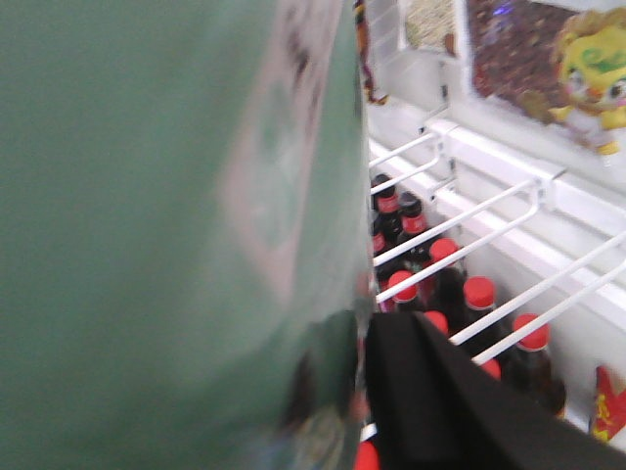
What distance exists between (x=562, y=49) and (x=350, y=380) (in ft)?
0.714

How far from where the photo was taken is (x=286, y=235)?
0.074 metres

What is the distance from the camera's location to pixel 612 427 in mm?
484

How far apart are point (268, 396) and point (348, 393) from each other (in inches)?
1.45

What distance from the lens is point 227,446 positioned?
0.067 metres

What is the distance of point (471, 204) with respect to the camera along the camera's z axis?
0.555m

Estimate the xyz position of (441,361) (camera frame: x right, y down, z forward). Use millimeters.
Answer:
(24, 26, 90)

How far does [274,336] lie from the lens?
0.240ft

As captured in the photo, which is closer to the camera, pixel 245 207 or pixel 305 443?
pixel 245 207

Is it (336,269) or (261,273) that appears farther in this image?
(336,269)

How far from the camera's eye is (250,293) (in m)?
0.067

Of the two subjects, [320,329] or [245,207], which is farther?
[320,329]

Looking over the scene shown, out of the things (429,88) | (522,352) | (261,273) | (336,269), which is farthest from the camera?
(429,88)

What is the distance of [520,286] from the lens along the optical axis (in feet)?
1.864

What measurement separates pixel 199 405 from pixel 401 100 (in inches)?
21.96

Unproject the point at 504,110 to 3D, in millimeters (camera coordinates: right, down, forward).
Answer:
(126, -74, 319)

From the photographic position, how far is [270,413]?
75mm

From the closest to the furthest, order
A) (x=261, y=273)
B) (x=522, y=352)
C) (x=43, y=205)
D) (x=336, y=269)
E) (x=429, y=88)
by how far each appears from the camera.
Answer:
(x=43, y=205) → (x=261, y=273) → (x=336, y=269) → (x=522, y=352) → (x=429, y=88)

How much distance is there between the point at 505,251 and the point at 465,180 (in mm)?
93

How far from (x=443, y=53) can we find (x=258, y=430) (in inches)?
14.83

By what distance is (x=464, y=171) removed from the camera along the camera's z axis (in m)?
0.555

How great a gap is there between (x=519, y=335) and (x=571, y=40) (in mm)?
199

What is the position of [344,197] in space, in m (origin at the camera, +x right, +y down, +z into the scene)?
(0.006, -0.005, 0.092)
